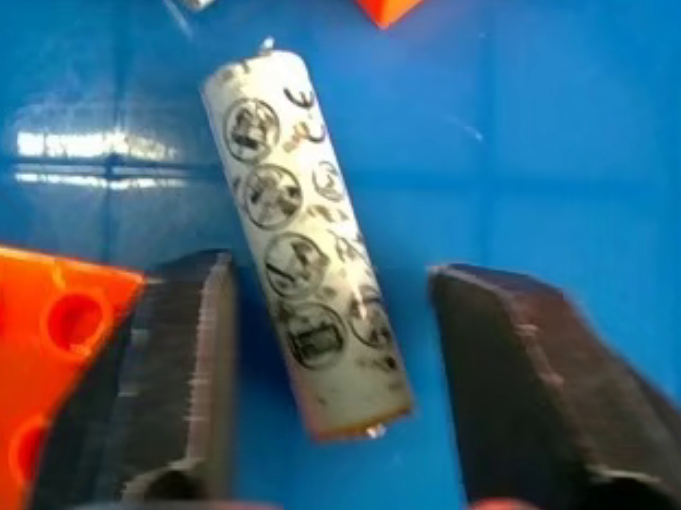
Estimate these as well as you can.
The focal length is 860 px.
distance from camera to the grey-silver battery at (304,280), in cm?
Somewhere near 10.6 cm.

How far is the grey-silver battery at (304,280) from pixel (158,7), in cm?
roughly 4.8 cm

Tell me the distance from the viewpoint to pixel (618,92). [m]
0.128 m, roughly.

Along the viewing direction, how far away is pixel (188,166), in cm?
12.1 cm from the camera.

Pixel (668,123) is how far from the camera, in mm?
128 mm.

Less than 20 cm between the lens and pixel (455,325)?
Yes

